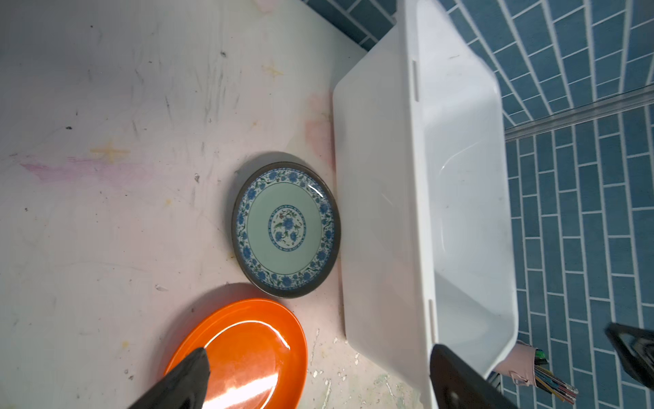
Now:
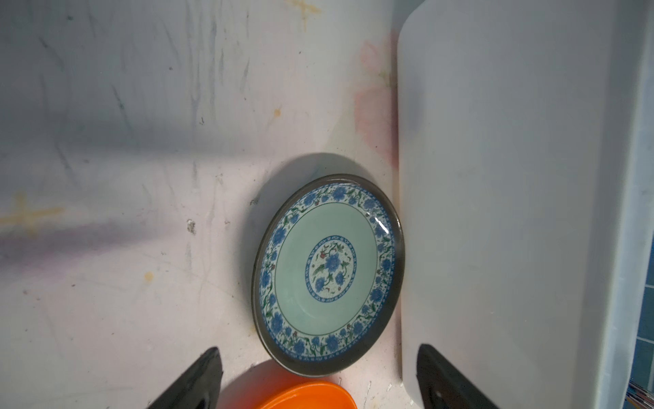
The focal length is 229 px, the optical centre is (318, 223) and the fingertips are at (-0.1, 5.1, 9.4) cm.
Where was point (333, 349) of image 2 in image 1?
[287, 285]
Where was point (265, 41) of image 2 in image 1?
[250, 85]
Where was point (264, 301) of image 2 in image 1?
[239, 233]
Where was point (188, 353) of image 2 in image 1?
[185, 260]
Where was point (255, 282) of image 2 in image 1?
[234, 218]
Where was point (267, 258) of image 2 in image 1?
[243, 205]
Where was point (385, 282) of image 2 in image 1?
[328, 247]
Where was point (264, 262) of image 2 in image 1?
[240, 207]
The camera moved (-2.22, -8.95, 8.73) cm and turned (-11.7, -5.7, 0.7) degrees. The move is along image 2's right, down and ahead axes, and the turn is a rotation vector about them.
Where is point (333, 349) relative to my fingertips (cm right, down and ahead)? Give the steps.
Match in image 1: (287, 285)
Lens distortion: small
Without the rotation = (287, 285) rotated by (11.7, 5.7, -0.7) degrees = (311, 237)
Disparity in y = 237 - 349 = -112 px
Pixels from centre = 237 - 223 = 14 px
Depth = (focal length × move down - pixels from centre × move ahead) / disparity = (229 × (-8.95) - 14 × 8.73) / (-112) = (-2049.55 - 122.22) / (-112) = -2171.77 / (-112) = 19.4 cm
Right of the camera ≈ 1.4 cm
Down from the camera ≈ 9.9 cm
Offset = (right, down, depth) - fingertips = (1.4, 9.9, 19.4) - (-0.1, 5.1, 9.4) = (1.5, 4.8, 10.0) cm
Between the fingers? no
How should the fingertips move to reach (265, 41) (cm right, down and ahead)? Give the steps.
Match in image 1: (250, 85)
Lens distortion: small, but non-square pixels can throw off triangulation
Estimated depth ≈ 15.3 cm
Right of the camera ≈ -3.5 cm
Down from the camera ≈ -11.4 cm
Offset = (right, down, depth) - fingertips = (-3.5, -11.4, 15.3) - (-0.1, 5.1, 9.4) = (-3.4, -16.5, 5.9) cm
Between the fingers? no
